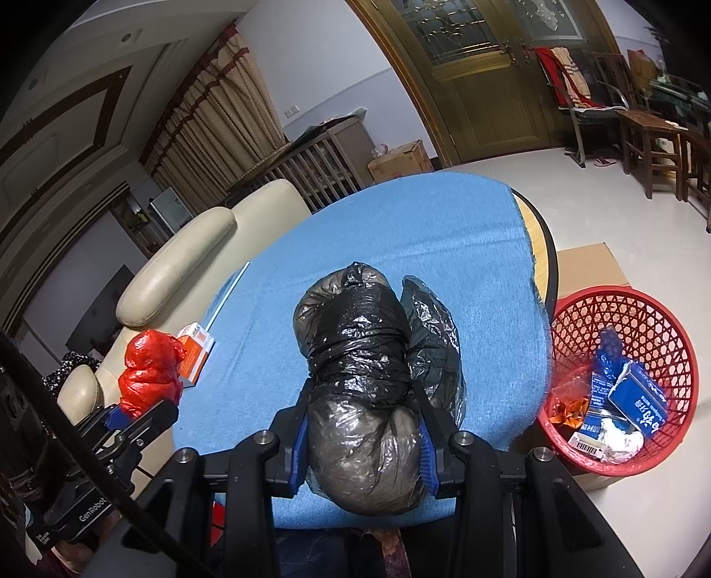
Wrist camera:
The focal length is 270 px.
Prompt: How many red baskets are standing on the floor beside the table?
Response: One

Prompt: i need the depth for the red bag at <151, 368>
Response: The range from the camera to the red bag at <151, 368> is 14.8 centimeters.

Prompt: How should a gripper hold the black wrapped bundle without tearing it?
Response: Grip gently around its middle

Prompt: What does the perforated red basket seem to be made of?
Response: Plastic

